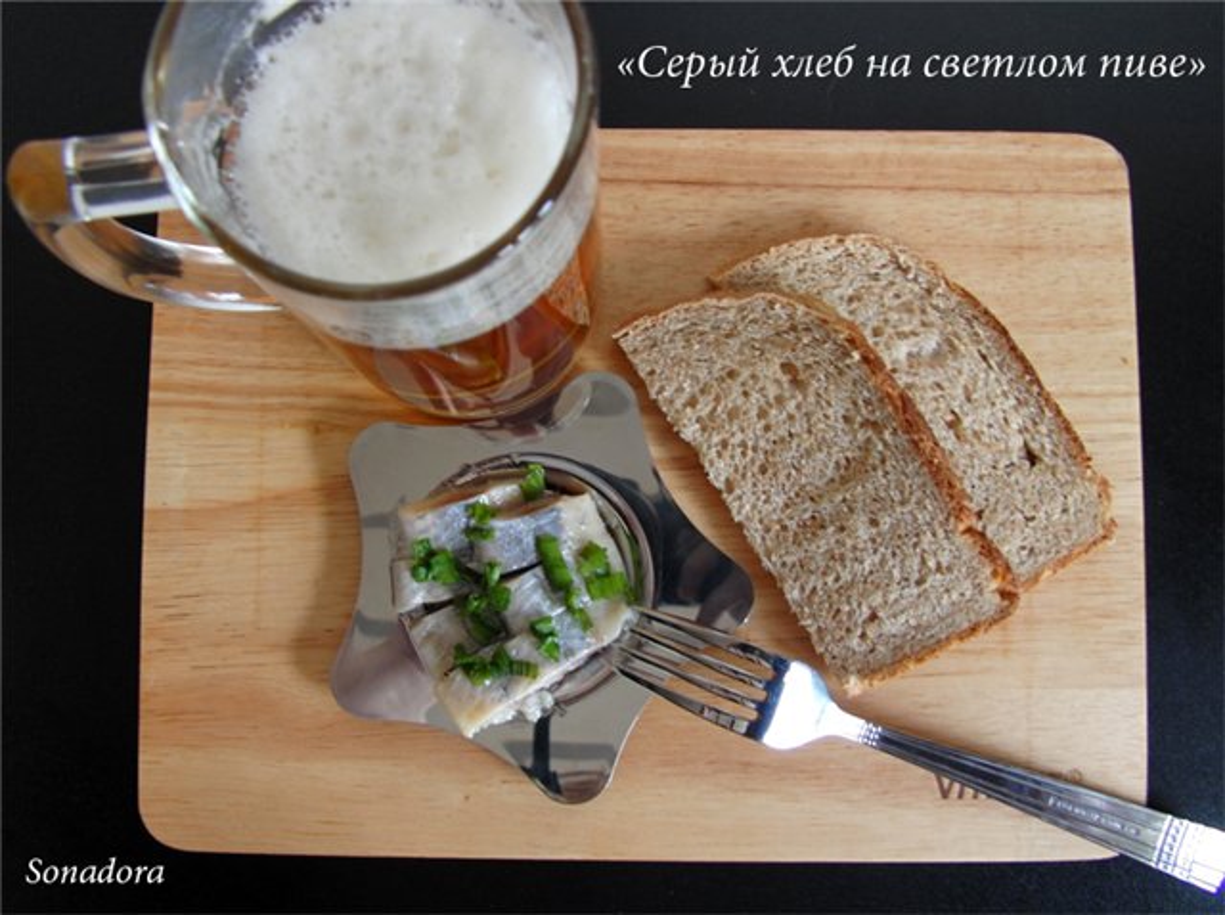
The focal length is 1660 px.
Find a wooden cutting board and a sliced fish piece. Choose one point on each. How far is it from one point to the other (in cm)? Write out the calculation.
Wooden cutting board: at (676, 766), depth ≈ 49.9 cm
Sliced fish piece: at (548, 674), depth ≈ 47.4 cm
Offset across the image ≈ 4.9 cm
Depth offset = 49.9 - 47.4 = 2.5 cm
Distance = sqrt(offset across the image^2 + depth offset^2) = sqrt(4.9^2 + 2.5^2) = 5.5 cm
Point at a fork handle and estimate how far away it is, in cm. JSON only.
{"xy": [1070, 806], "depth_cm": 49.0}
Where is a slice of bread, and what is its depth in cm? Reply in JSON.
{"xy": [959, 389], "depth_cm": 50.3}
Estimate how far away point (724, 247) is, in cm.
51.1
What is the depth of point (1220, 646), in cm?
54.1
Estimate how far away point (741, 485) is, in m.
0.503
